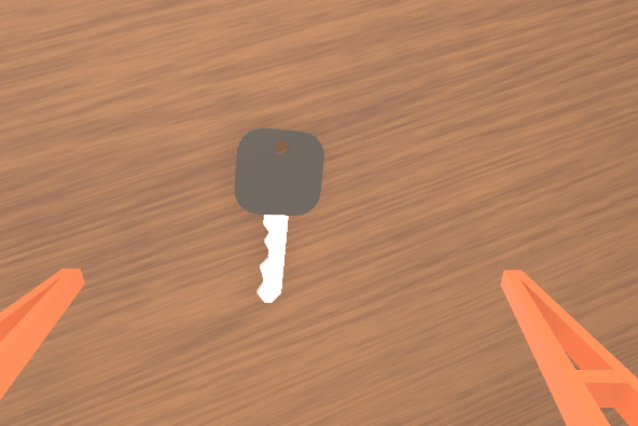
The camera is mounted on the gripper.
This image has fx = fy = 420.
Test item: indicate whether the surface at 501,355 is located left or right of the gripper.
Right.
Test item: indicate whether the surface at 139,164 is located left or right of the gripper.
Left.
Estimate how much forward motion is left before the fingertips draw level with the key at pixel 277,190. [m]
Approximately 0.026 m.
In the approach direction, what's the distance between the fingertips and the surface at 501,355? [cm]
Approximately 2.8 cm.
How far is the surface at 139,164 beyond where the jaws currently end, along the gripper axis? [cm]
Approximately 2.3 cm.
